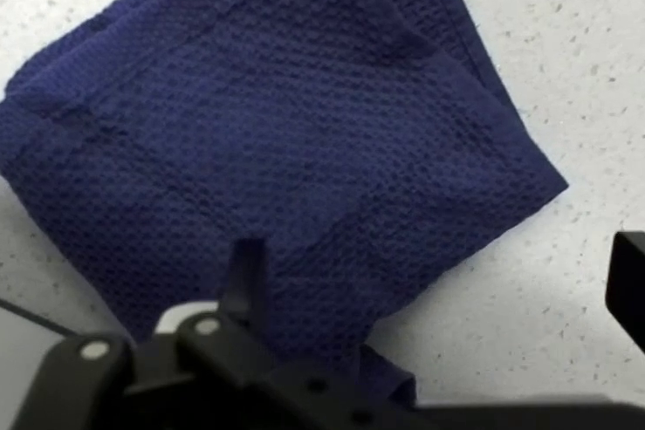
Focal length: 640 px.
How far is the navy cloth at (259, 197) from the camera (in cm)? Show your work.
Physical span ~ 18.6 cm
Endpoints: (114, 312), (474, 30)
Span in the image = sqrt((474 - 114)**2 + (312 - 30)**2) = 457 px
Distance from the camera = focal length * physical span / span in the image = 640 * 18.6 / 457 = 26.0 cm
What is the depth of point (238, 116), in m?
0.254
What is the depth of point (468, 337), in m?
0.316
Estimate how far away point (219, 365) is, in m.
0.101
